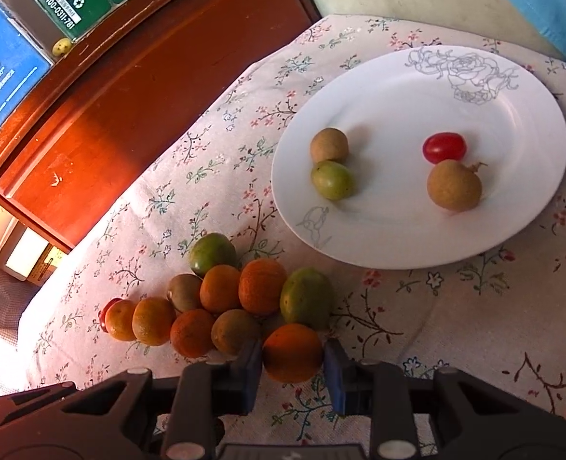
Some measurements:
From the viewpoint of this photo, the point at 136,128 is 0.379 metres away.
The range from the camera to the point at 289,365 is 0.133 metres.
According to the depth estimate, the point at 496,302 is 0.148 metres from the camera.
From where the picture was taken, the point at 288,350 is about 0.134 metres away.
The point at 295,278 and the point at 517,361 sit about 0.118 metres from each other.
